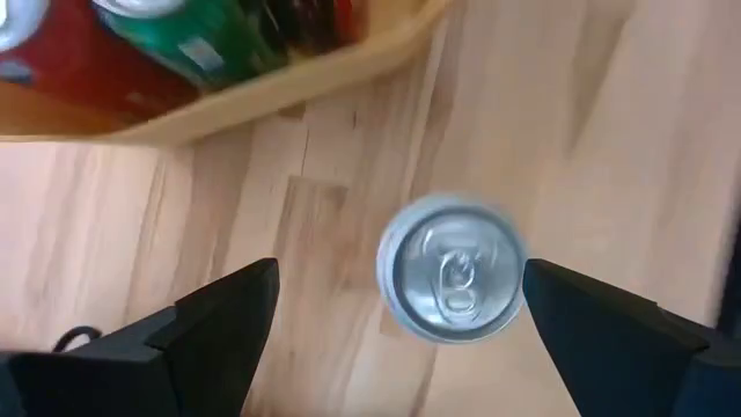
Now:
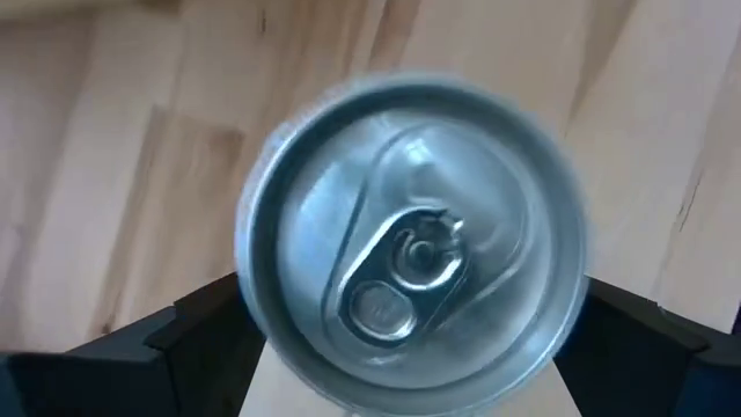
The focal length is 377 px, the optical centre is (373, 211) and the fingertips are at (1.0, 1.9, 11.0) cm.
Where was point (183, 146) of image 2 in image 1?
[309, 199]
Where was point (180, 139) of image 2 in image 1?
[306, 195]
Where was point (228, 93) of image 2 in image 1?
[335, 163]
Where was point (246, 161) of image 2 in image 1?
[349, 206]
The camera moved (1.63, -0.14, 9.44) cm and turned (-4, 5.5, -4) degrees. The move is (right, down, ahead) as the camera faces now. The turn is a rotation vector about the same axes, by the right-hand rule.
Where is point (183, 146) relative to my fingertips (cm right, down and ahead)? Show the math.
Same point in image 1: (309, 199)
Lens distortion: small
Corrected for the turn = (309, 199) rotated by (4, -5.5, 4) degrees = (273, 166)
Parallax in x = 273 - 183 = 90 px
Pixels from centre = 273 - 373 = -100 px
Depth = (focal length * move right - pixels from centre * move ahead) / parallax = (377 * 1.63 - (-100) * 9.44) / 90 = (614.51 - (-944)) / 90 = 1558.51 / 90 = 17.3 cm
Right of the camera = (x - centre x) * depth / focal length = (183 - 373) * 17.3 / 377 = -8.7 cm
Down from the camera = (y - centre y) * depth / focal length = (146 - 211) * 17.3 / 377 = -3.0 cm
Offset = (right, down, depth) - fingertips = (-8.7, -3.0, 17.3) - (1.0, 1.9, 11.0) = (-9.7, -4.9, 6.3) cm
Would closing now pinch that exact spot? no
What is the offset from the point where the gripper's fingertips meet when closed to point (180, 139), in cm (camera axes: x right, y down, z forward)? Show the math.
Same point in image 1: (306, 195)
Lens distortion: small
Corrected for the turn = (306, 195) rotated by (4, -5.5, 4) degrees = (270, 162)
Parallax in x = 270 - 180 = 90 px
Pixels from centre = 270 - 373 = -103 px
Depth = (focal length * move right - pixels from centre * move ahead) / parallax = (377 * 1.63 - (-103) * 9.44) / 90 = (614.51 - (-972.32)) / 90 = 1586.83 / 90 = 17.6 cm
Right of the camera = (x - centre x) * depth / focal length = (180 - 373) * 17.6 / 377 = -9.0 cm
Down from the camera = (y - centre y) * depth / focal length = (139 - 211) * 17.6 / 377 = -3.4 cm
Offset = (right, down, depth) - fingertips = (-9.0, -3.4, 17.6) - (1.0, 1.9, 11.0) = (-10.0, -5.3, 6.6) cm
Would closing now pinch that exact spot? no
